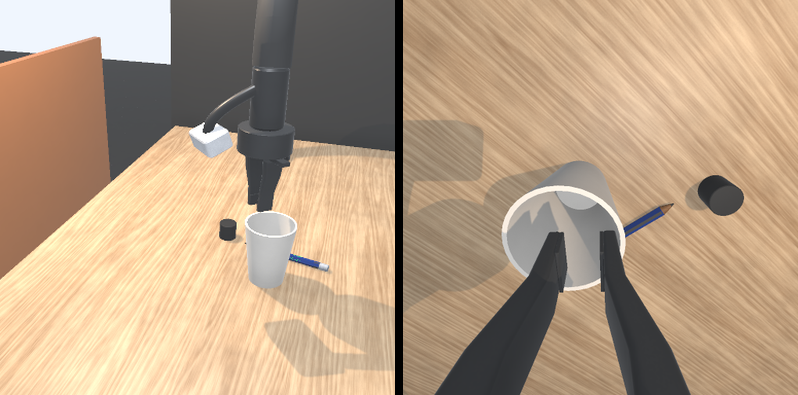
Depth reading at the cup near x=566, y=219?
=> About 0.212 m
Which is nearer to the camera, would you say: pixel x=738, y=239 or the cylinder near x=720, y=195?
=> The cylinder near x=720, y=195
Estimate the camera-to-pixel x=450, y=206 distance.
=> About 0.236 m
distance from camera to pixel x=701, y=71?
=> About 0.182 m
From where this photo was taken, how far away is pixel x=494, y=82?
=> About 0.189 m
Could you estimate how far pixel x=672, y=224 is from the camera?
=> About 0.239 m
